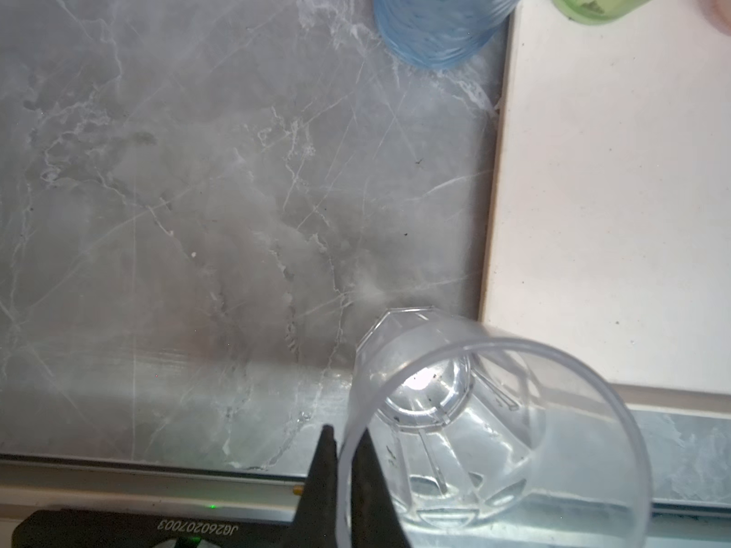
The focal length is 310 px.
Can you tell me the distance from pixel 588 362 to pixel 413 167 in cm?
13.5

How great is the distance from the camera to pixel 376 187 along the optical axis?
0.165 metres

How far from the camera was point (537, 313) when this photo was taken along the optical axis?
0.559ft

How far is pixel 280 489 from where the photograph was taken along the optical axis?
0.174 meters

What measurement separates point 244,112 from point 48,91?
0.107 metres

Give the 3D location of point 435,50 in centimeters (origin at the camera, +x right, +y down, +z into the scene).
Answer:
(3.2, -9.9, 14.6)

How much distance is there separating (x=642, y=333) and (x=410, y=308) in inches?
4.85

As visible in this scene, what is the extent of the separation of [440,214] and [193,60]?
0.153m

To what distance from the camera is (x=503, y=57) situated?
6.48 inches

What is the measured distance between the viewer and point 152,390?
0.545 feet

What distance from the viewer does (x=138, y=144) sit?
15.7 centimetres

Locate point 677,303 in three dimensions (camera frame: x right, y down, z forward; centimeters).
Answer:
(16.4, 1.5, 17.4)

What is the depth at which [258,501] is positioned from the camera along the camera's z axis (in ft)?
0.565

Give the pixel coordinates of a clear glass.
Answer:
(492, 427)

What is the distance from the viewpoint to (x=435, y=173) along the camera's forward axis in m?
0.166
